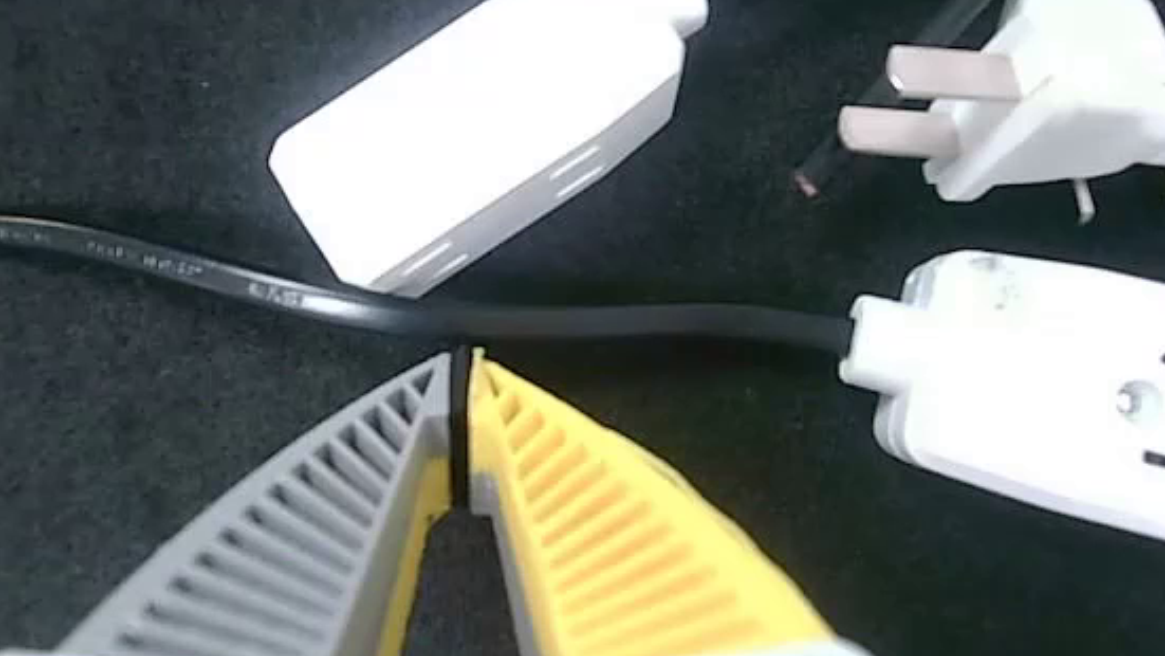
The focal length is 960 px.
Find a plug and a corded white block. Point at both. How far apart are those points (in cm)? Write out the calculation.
Plug: pixel (1043, 381), depth ≈ 11.5 cm
Corded white block: pixel (487, 125), depth ≈ 11.1 cm
Difference in the image plane ≈ 7.2 cm
Depth difference = 11.5 − 11.1 = 0.4 cm
Straight-line distance = √(difference in the image plane² + depth difference²) = √(7.2² + 0.4²) = 7.2 cm
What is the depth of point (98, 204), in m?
0.141
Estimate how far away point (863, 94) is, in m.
0.137
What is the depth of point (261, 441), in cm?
13.6
